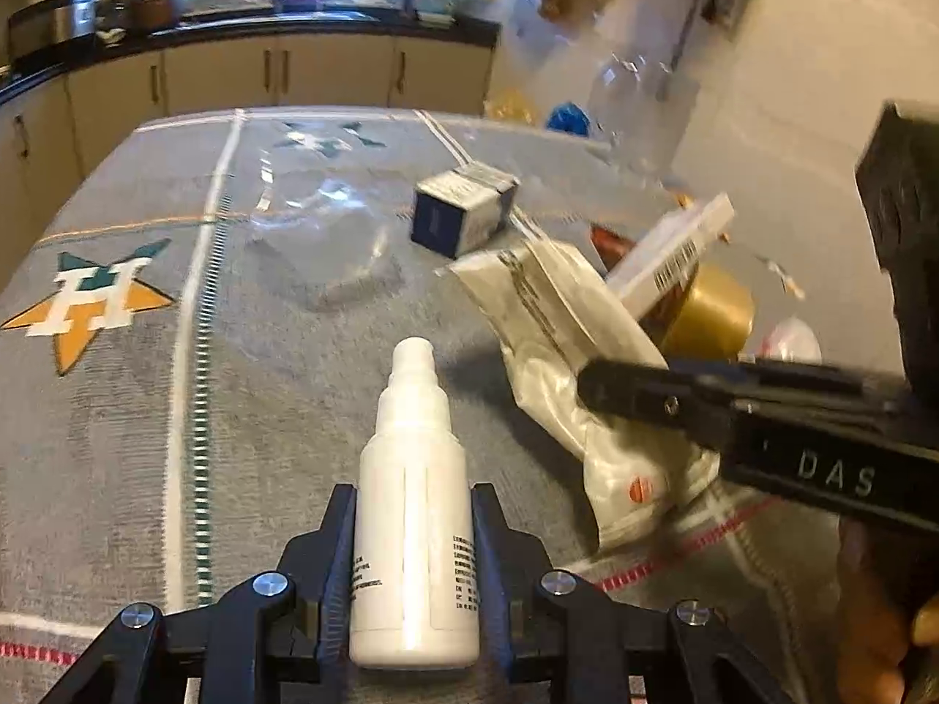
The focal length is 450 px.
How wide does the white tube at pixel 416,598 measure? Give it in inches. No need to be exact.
1
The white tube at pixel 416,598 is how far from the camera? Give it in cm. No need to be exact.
9
